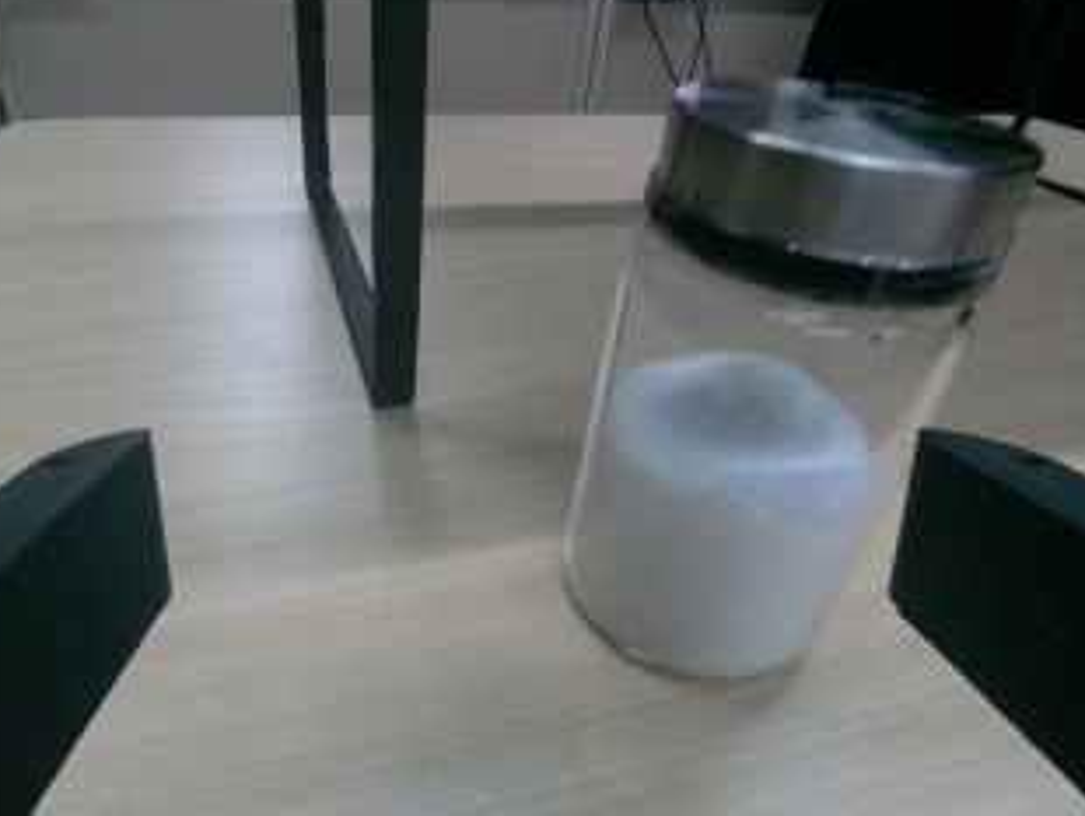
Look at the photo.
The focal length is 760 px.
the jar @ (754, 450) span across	5 cm
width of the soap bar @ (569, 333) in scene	can't see any soap bar
